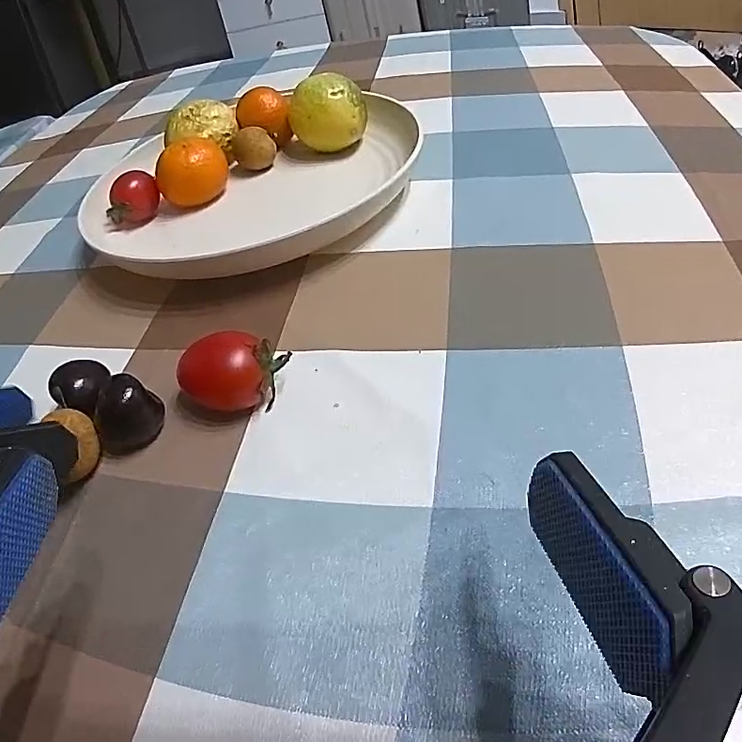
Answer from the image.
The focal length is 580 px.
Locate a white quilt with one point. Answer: no white quilt in this image
Point to a red tomato, then give the depth in cm. Answer: column 222, row 371, 20.2 cm
